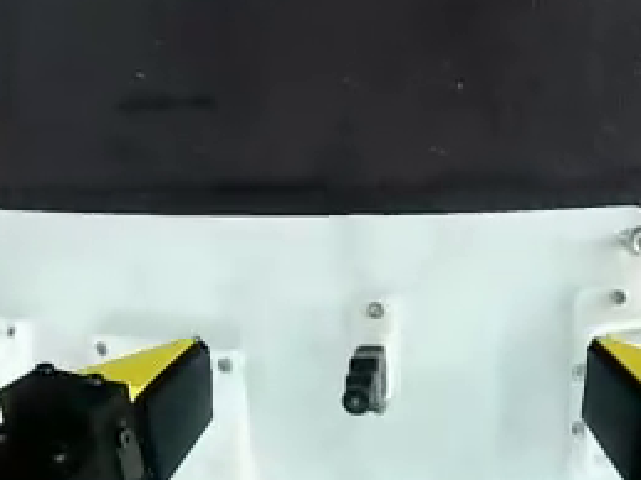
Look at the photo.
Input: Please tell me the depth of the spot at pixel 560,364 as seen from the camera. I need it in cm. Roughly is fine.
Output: 15 cm from the camera.
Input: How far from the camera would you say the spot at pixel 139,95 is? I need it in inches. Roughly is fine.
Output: Roughly 8 in.
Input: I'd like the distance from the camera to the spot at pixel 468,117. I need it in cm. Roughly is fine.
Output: Estimated at 17 cm.
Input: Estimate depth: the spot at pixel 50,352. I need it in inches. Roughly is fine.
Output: The spot at pixel 50,352 sits about 8 in away.
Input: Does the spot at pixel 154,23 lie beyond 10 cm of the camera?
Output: yes
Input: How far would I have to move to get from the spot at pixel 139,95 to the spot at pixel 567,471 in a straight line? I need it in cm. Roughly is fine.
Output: It's about 21 cm.
